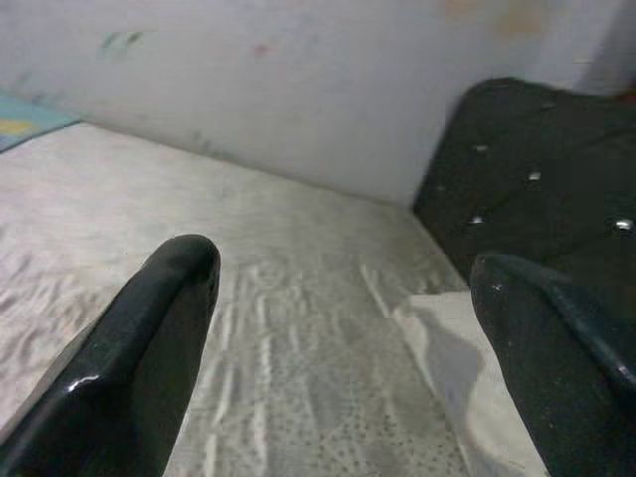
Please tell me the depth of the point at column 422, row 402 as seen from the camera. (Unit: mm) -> Close to 684 mm.
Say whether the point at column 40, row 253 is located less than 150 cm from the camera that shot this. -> Yes.
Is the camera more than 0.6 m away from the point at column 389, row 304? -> Yes.
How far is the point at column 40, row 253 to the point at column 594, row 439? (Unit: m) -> Estimated: 0.829 m.
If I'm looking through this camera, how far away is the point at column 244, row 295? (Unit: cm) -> The camera is 77.8 cm from the point at column 244, row 295.
